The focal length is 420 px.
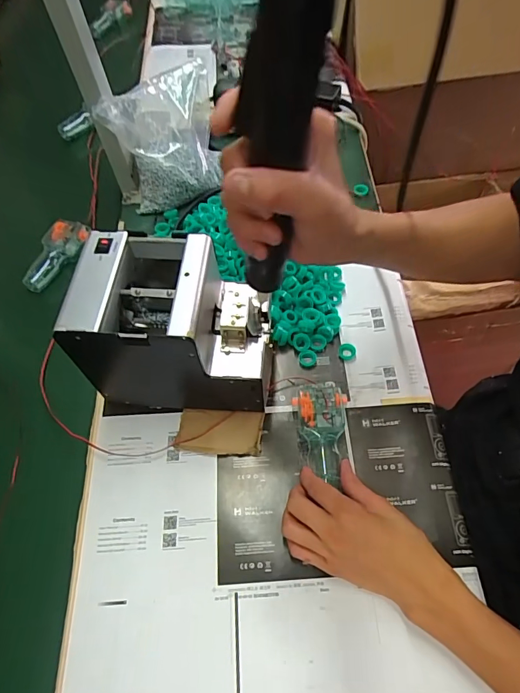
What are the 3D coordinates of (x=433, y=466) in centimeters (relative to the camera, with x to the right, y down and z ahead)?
(19.0, 13.5, 43.4)

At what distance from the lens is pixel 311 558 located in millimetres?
368

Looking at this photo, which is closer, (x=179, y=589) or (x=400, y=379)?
(x=179, y=589)

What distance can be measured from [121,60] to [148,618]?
102.8cm

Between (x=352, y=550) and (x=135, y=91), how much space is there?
0.63 metres

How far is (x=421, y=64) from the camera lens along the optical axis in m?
1.08

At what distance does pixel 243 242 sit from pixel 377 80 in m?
0.96

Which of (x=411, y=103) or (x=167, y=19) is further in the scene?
(x=167, y=19)

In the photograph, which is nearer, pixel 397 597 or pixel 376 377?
pixel 397 597

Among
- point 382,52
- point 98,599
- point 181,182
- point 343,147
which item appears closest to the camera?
point 98,599

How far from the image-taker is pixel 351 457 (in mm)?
447

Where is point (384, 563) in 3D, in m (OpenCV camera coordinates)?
(0.108, 0.191, 0.336)

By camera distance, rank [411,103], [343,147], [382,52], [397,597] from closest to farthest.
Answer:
[397,597] < [343,147] < [411,103] < [382,52]

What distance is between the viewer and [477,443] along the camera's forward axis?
1.593 feet

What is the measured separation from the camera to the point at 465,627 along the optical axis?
12.06 inches

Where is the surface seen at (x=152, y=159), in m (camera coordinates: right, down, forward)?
(-0.153, -0.259, 0.656)

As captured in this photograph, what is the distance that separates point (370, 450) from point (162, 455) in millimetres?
231

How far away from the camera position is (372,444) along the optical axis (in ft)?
1.49

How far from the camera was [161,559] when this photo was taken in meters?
0.39

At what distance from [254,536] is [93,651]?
17.6 centimetres

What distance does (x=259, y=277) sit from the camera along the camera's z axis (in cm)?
35.0

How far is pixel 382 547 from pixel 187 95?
638 millimetres

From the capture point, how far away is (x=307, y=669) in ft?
1.09
